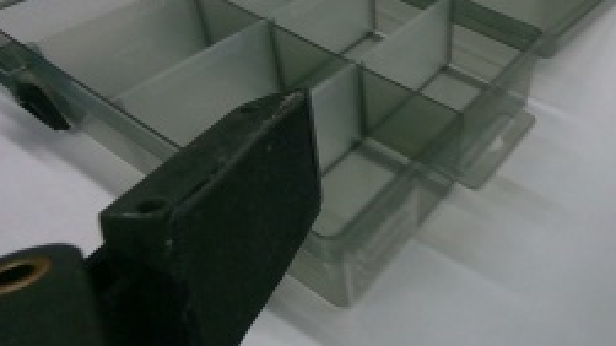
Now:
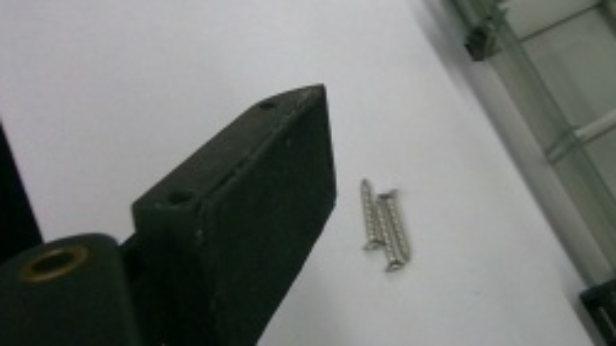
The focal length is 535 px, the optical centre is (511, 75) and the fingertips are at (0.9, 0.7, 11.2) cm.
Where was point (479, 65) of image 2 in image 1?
[67, 134]
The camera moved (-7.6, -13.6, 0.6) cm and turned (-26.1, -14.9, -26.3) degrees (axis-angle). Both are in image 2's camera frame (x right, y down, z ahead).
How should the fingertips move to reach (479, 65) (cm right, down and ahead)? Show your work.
Same point in image 1: (67, 134)
Lens distortion: small
With the camera's turn undone = (67, 134) rotated by (26.1, 14.9, 26.3) degrees = (294, -272)
Disparity in y = -272 - 65 = -337 px
Pixels from centre = -272 - 75 = -347 px
Depth = (focal length * move down - pixels from centre * move ahead) / disparity = (535 * (-13.6) - (-347) * 0.6) / (-337) = (-7276 - (-208.2)) / (-337) = -7067.8 / (-337) = 21.0 cm
Right of the camera = (x - centre x) * depth / focal length = (479 - 511) * 21.0 / 535 = -1.3 cm
Down from the camera = (y - centre y) * depth / focal length = (65 - 75) * 21.0 / 535 = -0.4 cm
Offset = (right, down, depth) - fingertips = (-1.3, -0.4, 21.0) - (0.9, 0.7, 11.2) = (-2.2, -1.1, 9.8) cm
Between the fingers? no
